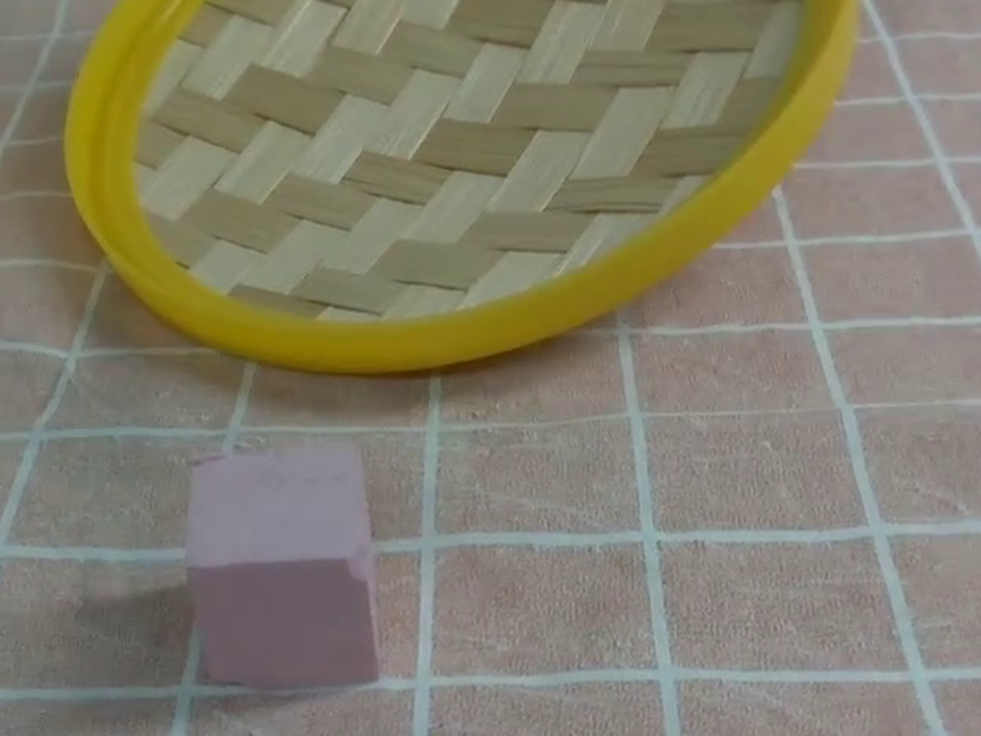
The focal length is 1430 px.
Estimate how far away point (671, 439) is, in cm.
33.1
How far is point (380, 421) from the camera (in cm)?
34.7
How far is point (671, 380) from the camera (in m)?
0.35
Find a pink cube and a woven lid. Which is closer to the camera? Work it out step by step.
Pink cube: pixel (284, 569), depth: about 26.4 cm
Woven lid: pixel (431, 130), depth: about 41.6 cm
Comparison: 26.4 < 41.6
Closer to the camera: pink cube
